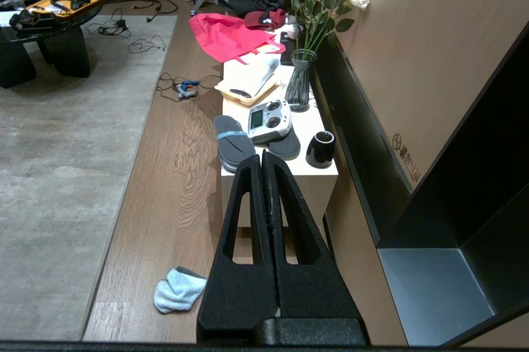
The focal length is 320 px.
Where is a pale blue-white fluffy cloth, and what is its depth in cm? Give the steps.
Location: (179, 289)
Opposite edges: (163, 313), (191, 270)
Apparent size = √((191 − 163)² + (313 − 270)²) = 51 px
Real size ≈ 17.6 cm
Depth = focal length × real size / apparent size = 320 × 17.6 / 51 = 110.4 cm
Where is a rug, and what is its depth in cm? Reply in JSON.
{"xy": [29, 144], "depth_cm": 167.9}
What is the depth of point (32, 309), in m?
1.096
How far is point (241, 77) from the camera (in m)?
1.296
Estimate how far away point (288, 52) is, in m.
1.539
